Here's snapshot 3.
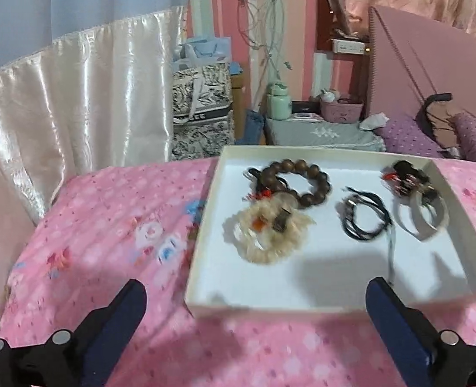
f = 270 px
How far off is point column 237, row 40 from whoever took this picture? 104.8cm.
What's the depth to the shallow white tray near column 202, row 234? 27.2cm.
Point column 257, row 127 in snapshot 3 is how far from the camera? 116.2cm.
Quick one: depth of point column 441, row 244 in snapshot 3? 26.4cm.
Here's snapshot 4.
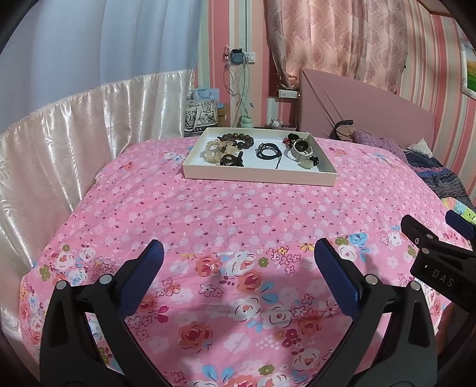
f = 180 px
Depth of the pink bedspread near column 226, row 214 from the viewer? 30.9cm.
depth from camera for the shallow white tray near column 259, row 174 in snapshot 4 36.9cm.
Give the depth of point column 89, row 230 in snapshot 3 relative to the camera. 31.3cm.
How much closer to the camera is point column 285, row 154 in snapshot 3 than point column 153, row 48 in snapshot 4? 10.7cm.
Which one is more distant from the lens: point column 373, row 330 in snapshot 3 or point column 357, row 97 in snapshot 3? Point column 357, row 97 in snapshot 3.
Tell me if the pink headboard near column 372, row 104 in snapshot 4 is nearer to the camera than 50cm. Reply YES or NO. NO.
